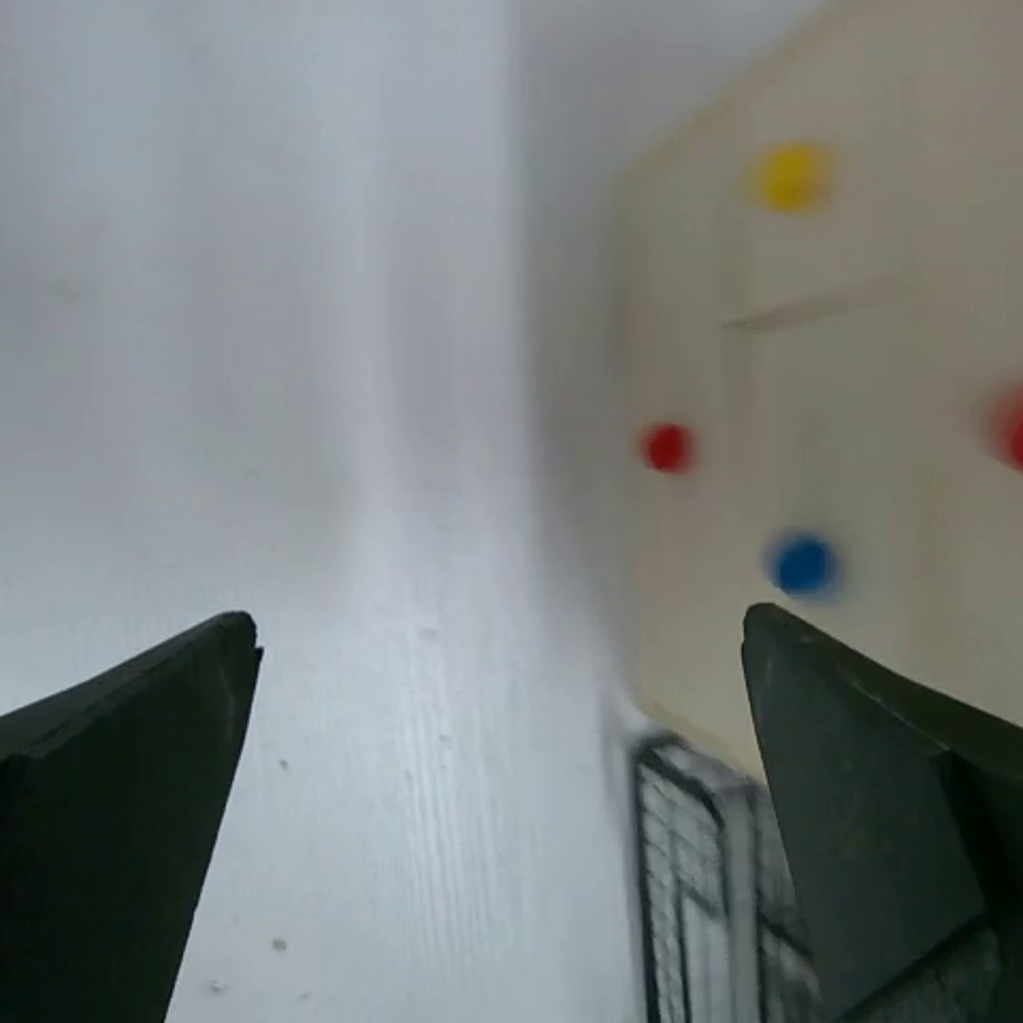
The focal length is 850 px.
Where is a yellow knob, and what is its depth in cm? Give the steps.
Location: (791, 182)
Endpoints: (789, 143), (789, 212)
Size in pixels = 212 - 143 = 69 px
True size: about 1.9 cm
Depth = focal length * true size / size in pixels = 850 * 1.9 / 69 = 23.4 cm
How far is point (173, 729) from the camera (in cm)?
11.4
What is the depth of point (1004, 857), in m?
0.068
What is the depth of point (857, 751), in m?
0.098
